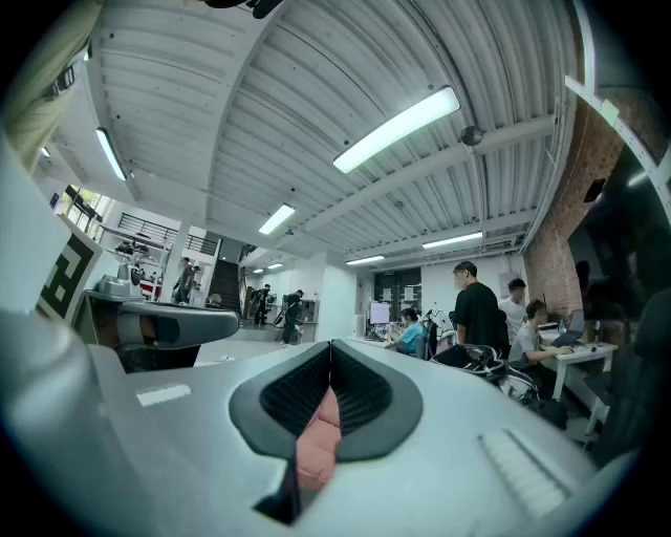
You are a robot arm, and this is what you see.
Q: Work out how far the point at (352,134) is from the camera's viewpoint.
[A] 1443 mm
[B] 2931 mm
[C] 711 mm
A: A
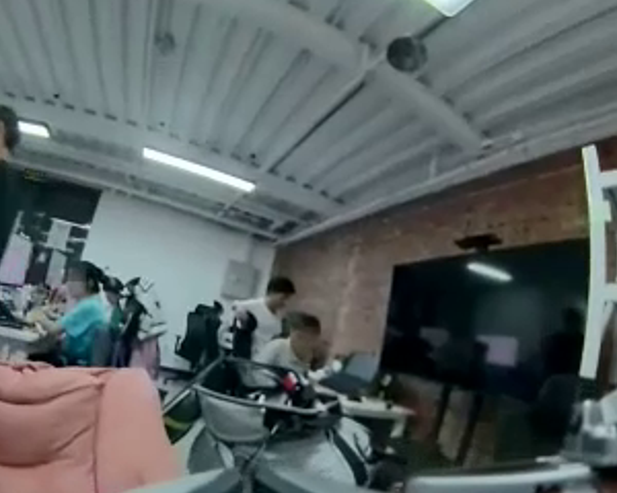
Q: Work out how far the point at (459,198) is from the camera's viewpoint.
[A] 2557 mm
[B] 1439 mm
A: A
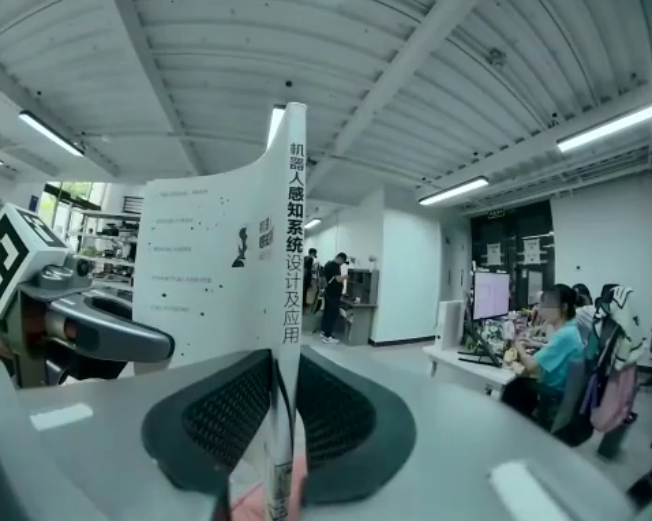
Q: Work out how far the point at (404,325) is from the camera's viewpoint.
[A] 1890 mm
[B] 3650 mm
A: B
